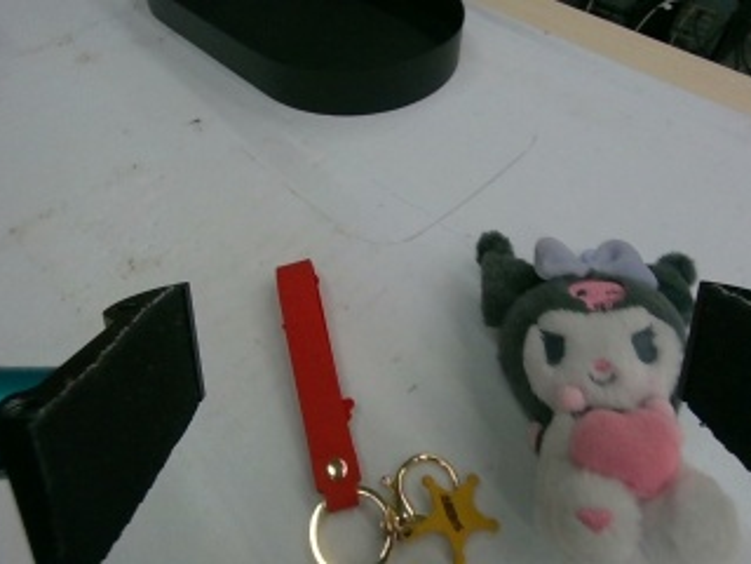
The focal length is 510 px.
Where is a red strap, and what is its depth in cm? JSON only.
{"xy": [313, 358], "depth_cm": 20.2}
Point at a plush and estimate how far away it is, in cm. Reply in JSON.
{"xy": [597, 388], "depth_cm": 15.8}
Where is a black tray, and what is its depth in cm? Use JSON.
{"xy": [322, 48], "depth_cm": 36.7}
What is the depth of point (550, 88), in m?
0.337
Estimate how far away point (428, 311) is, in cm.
23.1
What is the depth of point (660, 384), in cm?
15.7
